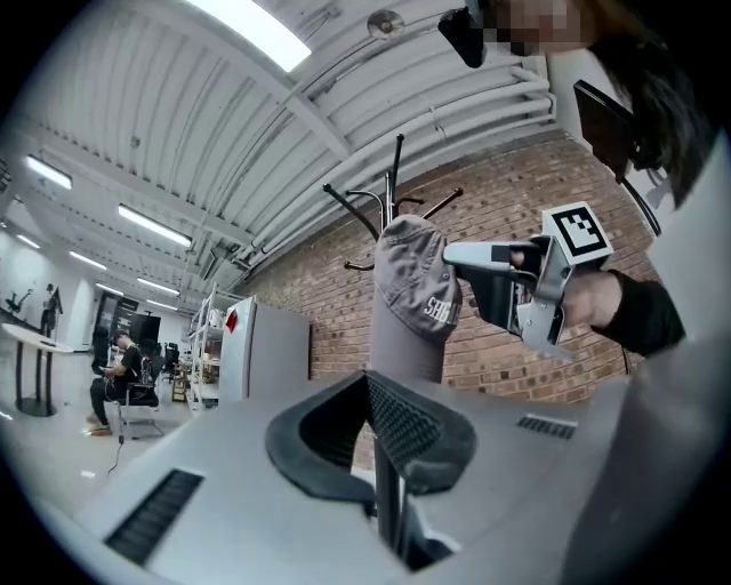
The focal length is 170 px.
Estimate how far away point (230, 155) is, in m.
1.224
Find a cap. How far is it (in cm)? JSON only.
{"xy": [417, 299], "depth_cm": 20.5}
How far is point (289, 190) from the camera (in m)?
1.799
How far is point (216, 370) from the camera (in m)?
2.427
